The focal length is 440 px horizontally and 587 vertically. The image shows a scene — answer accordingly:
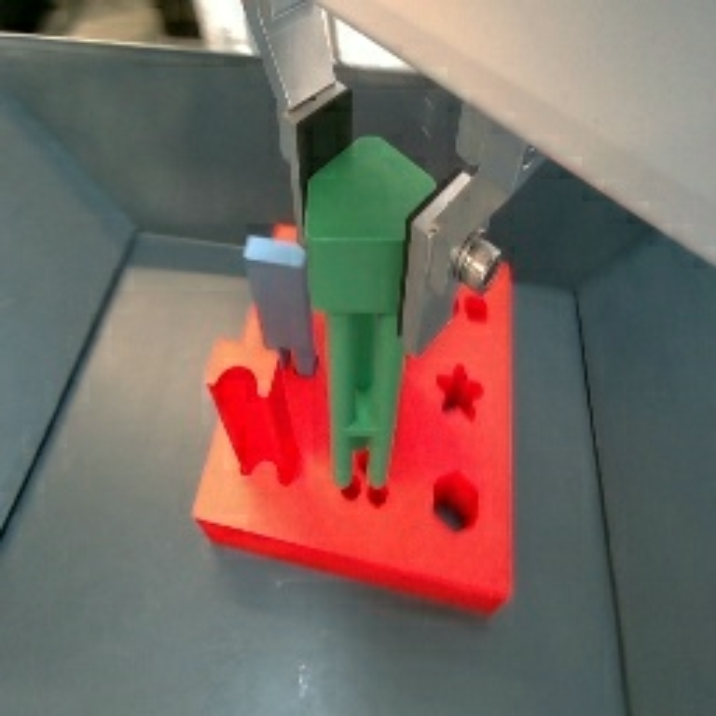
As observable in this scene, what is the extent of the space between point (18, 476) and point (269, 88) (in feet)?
1.106

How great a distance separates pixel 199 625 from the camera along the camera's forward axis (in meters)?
0.333

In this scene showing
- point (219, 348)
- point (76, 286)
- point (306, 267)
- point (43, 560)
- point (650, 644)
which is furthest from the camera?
point (76, 286)

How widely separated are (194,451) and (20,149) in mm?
290

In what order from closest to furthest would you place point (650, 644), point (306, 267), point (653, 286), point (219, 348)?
1. point (219, 348)
2. point (306, 267)
3. point (650, 644)
4. point (653, 286)

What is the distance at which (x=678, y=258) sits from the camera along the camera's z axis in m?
0.384

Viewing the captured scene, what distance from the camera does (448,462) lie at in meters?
0.333

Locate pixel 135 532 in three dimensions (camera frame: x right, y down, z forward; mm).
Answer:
(-179, 110, 362)

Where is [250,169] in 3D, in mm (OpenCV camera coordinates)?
(-101, -143, 440)

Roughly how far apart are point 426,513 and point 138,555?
0.769ft

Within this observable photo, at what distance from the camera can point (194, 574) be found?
34.8cm

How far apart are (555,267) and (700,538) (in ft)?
0.733

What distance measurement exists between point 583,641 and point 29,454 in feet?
1.553

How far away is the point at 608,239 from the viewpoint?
1.384ft

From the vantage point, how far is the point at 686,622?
11.64 inches

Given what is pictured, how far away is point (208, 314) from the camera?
1.494 feet

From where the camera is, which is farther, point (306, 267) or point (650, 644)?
point (650, 644)

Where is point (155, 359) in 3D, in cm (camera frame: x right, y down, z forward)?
(-19.4, 0.1, 43.3)

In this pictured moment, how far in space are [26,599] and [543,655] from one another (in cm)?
40.0

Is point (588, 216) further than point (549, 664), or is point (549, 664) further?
point (588, 216)

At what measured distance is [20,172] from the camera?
0.425m

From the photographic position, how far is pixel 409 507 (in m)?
0.319

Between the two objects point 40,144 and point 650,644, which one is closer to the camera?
point 650,644
